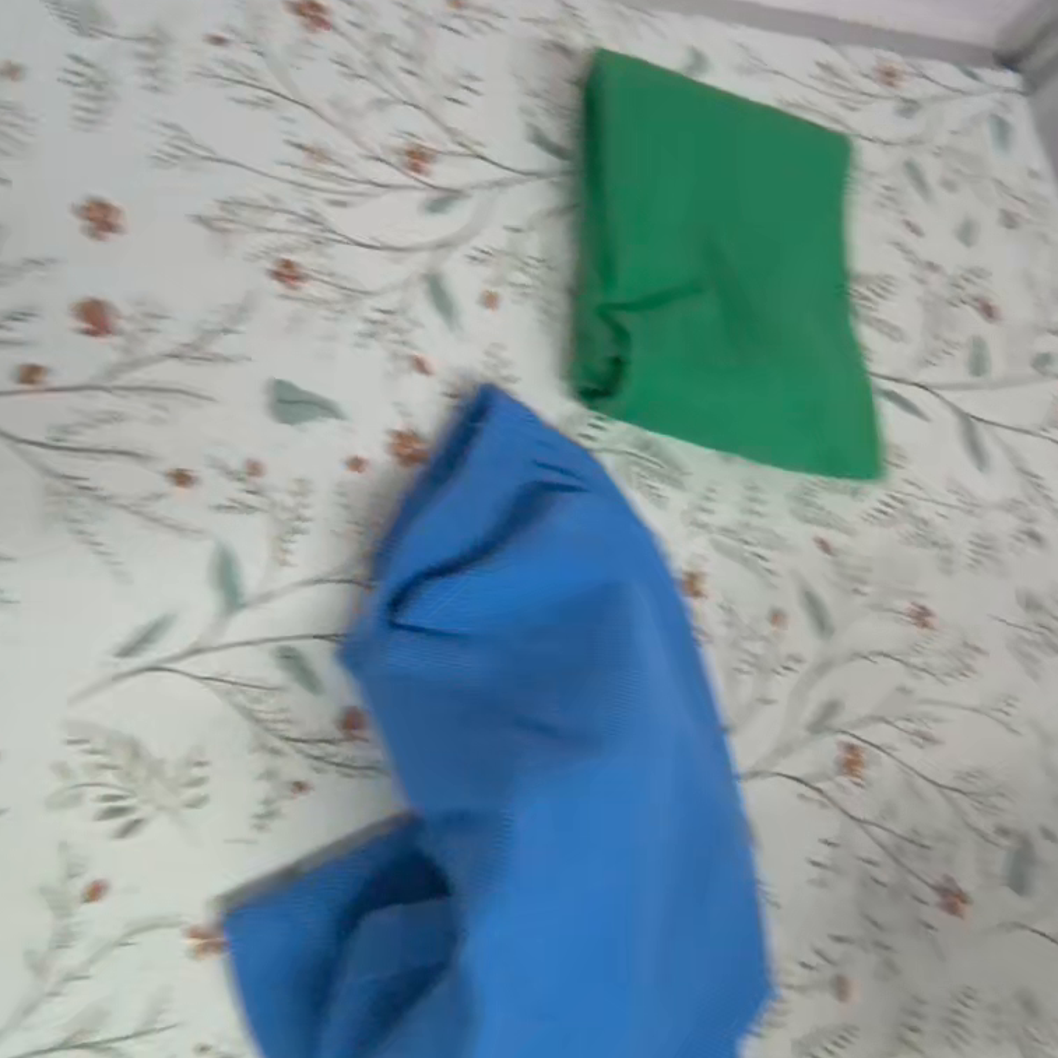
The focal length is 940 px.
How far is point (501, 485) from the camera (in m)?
0.363
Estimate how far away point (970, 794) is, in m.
0.452
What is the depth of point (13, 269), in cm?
34.2
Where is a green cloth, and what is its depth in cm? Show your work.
Pixel: (716, 352)
Edge pixels: (726, 450), (738, 98)
Apparent size = sqrt((738 - 726)^2 + (450 - 98)^2) = 352 px
Real size ≈ 16.0 cm
Distance from the camera = focal length * real size / apparent size = 940 * 16.0 / 352 = 42.7 cm
